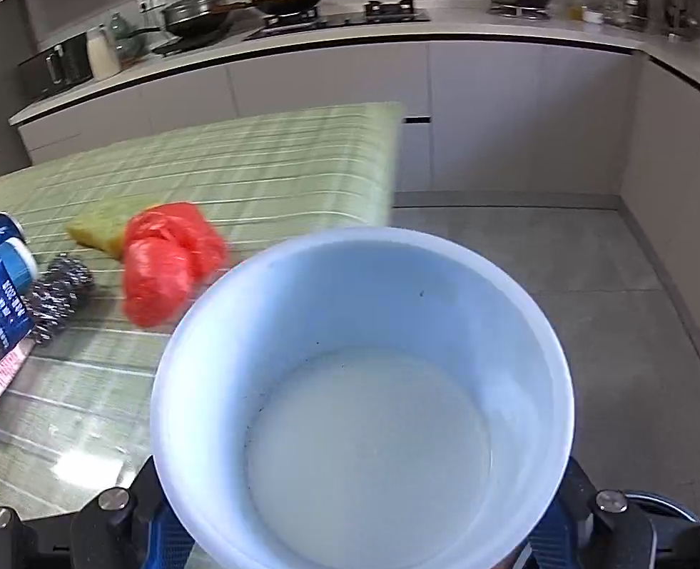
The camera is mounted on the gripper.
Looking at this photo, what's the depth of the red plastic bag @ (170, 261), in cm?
roughly 26.9 cm
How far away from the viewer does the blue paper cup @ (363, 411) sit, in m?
roughly 0.111 m
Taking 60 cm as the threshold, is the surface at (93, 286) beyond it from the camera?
no
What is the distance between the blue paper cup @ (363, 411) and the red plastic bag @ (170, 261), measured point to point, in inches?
roughly 8.0 in
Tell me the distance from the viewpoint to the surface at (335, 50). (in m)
roughly 1.420 m
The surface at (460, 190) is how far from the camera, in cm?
roughly 177.8 cm
